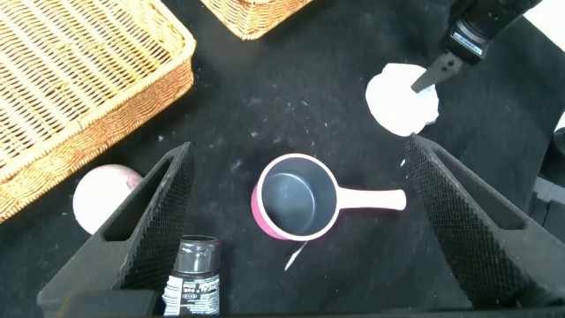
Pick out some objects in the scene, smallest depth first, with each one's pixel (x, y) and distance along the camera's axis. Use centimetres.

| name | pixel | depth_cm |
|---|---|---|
| black bottle | [192, 287] | 24.5 |
| pale pink ball | [101, 191] | 24.5 |
| wicker basket | [78, 77] | 31.2 |
| pink saucepan | [297, 197] | 33.8 |
| white cloth | [390, 98] | 41.0 |

